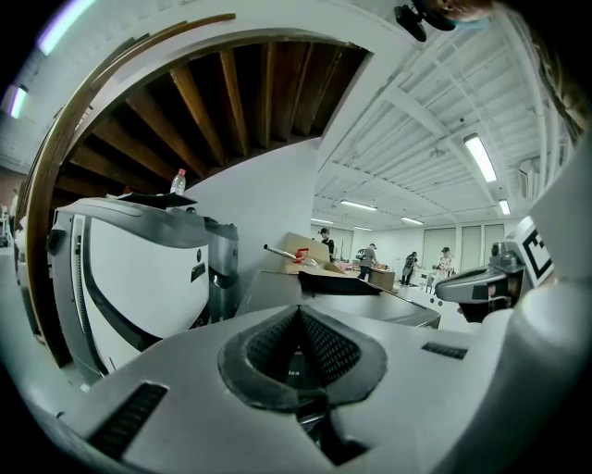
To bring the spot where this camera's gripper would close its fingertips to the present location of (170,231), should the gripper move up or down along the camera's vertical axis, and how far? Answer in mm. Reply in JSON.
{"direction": "up", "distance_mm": 68}

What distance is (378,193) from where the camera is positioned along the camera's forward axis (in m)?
3.084

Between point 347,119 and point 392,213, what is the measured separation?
414.2 centimetres

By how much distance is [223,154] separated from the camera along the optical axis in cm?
126.5

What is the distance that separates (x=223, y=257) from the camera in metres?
0.990

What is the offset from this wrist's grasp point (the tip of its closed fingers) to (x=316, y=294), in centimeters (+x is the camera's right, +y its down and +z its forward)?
(6.2, 14.9, 35.3)

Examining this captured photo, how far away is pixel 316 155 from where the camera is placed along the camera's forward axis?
1.687 metres

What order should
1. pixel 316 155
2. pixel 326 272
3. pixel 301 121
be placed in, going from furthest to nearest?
pixel 316 155, pixel 301 121, pixel 326 272

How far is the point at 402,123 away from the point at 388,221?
12.990 ft

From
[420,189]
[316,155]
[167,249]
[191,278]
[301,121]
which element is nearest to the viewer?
[167,249]

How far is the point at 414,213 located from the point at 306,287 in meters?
5.129

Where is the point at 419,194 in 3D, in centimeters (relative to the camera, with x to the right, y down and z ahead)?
(306.8, -105.1, 275.7)

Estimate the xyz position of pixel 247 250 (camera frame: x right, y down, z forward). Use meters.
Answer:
(-0.561, 0.155, 1.537)

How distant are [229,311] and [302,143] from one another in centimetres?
202.6

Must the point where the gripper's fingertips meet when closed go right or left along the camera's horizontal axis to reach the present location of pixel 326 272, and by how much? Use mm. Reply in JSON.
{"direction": "right", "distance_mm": 190}

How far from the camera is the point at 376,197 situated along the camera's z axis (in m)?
3.352

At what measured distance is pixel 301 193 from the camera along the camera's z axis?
1.657 meters

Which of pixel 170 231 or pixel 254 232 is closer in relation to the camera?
pixel 170 231

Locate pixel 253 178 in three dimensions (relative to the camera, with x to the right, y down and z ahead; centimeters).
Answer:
(-49.1, -67.5, 150.0)

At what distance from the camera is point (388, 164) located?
2035mm

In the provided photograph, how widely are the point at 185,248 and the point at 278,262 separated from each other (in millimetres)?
1283

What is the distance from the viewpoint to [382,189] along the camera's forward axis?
273.8cm

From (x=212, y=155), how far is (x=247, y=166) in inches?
16.36

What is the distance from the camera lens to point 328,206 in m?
4.122

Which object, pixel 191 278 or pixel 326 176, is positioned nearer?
pixel 191 278

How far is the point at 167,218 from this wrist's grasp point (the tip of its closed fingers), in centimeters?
46.7

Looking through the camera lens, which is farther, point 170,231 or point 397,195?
point 397,195
